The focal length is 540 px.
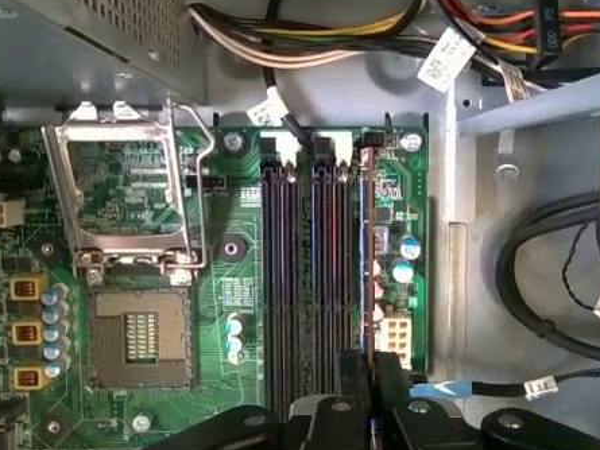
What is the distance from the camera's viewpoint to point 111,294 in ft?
0.73

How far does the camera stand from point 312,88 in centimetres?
22.2

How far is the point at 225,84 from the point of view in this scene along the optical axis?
0.22 m

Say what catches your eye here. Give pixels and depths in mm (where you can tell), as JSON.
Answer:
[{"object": "open processor socket", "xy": [136, 258], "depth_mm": 215}, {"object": "ram", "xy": [368, 279]}]

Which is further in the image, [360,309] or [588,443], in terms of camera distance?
[360,309]

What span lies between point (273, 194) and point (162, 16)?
3.07 inches

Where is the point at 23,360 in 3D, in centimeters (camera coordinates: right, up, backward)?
(-11.3, -5.5, -22.6)

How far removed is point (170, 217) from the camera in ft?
0.72

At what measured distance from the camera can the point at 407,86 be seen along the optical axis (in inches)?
8.72

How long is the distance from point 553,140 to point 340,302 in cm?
11.6

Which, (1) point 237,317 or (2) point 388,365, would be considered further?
(1) point 237,317

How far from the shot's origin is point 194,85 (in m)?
0.20

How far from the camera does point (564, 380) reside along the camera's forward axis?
0.725 feet

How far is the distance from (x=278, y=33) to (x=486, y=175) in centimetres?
10.6

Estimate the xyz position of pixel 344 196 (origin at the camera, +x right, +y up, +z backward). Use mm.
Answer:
(18, 12, -211)

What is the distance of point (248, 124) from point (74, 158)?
68 millimetres

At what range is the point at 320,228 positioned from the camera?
21.2 centimetres

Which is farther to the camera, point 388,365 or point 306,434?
point 388,365
